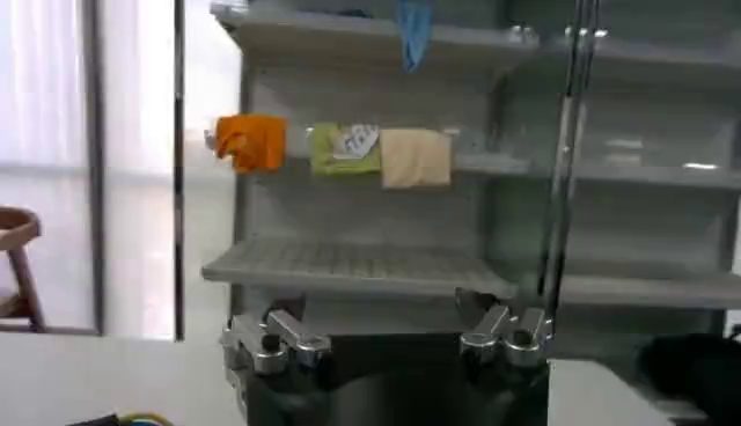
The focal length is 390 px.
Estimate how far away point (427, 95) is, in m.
1.424
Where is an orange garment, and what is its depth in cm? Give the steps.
Position in the image: (250, 134)
Edge pixels: (217, 143), (285, 143)
Apparent span = 285 - 217 = 68 px
Physical span: about 18.3 cm
Distance = focal length * physical span / apparent span = 390 * 18.3 / 68 = 105.0 cm
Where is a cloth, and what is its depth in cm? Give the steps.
Position in the image: (415, 148)
Edge pixels: (381, 159), (450, 155)
Apparent span = sqrt((450 - 381)^2 + (159 - 155)^2) = 69 px
Physical span: about 19.2 cm
Distance = focal length * physical span / apparent span = 390 * 19.2 / 69 = 108.5 cm
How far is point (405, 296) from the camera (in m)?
1.470
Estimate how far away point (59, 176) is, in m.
1.676
